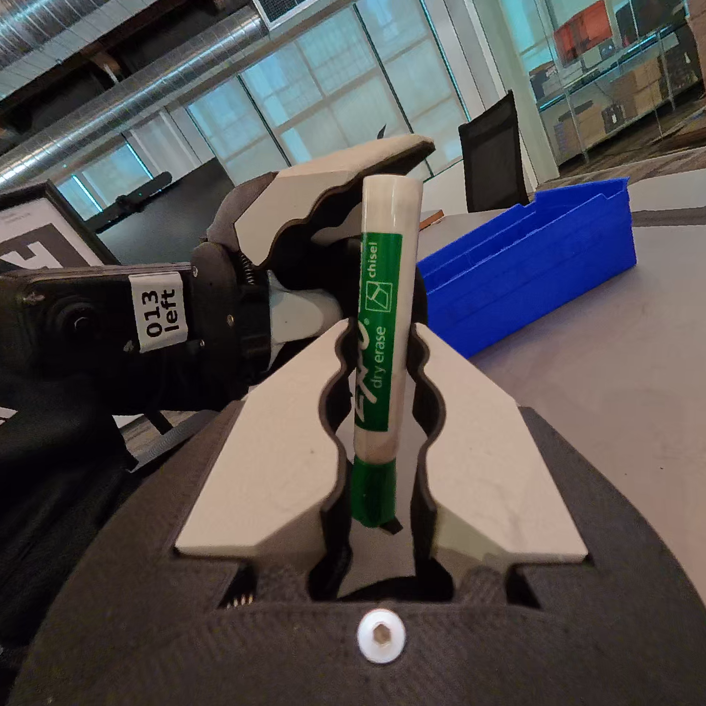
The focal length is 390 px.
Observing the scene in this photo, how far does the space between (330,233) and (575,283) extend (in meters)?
0.391

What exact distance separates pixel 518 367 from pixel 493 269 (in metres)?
0.115

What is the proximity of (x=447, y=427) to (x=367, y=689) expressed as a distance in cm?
5.1

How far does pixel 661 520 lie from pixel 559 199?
493 mm

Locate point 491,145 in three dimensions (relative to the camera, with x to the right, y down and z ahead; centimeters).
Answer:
(58.7, -86.9, 163.4)

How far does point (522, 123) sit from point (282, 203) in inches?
220.83

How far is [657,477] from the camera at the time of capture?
22.2 centimetres

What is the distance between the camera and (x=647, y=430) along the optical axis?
254 millimetres

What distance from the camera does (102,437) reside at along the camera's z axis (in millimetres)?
366

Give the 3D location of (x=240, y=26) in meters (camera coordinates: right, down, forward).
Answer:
(-1.037, -3.074, 3.901)

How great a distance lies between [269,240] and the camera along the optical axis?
16.7 centimetres

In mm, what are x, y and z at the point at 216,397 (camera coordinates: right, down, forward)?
(-146, 48, 441)

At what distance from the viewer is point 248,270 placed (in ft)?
0.644

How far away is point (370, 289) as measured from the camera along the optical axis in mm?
122

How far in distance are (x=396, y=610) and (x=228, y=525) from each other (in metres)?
0.032

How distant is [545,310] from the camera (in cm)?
46.9

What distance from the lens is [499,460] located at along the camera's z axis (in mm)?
77

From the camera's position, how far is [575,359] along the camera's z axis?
364mm
